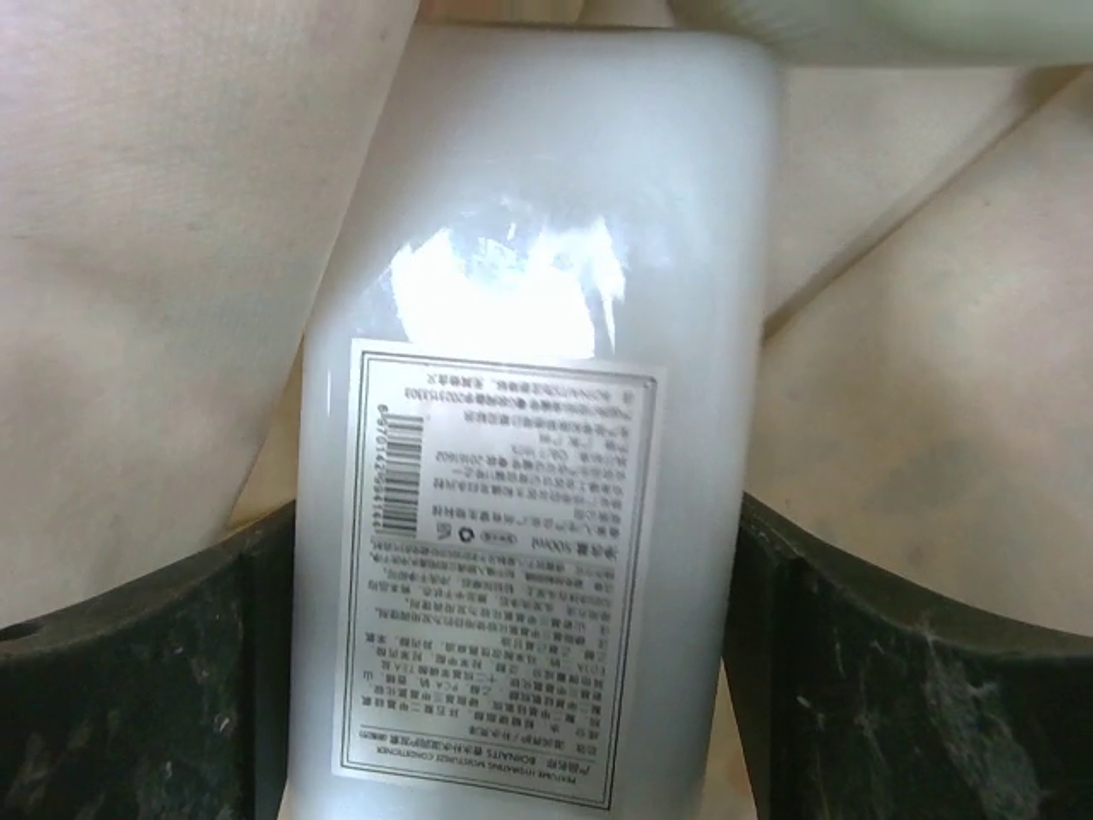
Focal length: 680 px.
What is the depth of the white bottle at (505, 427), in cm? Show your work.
True size ≈ 7.0 cm
Edges: (304, 411), (745, 446)
Size in pixels = √((745 - 304)² + (446 - 411)²) = 442 px
Distance = focal length · true size / size in pixels = 680 · 7.0 / 442 = 10.8 cm
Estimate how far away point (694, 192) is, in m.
0.098
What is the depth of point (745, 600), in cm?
11.7
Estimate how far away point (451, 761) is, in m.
0.106
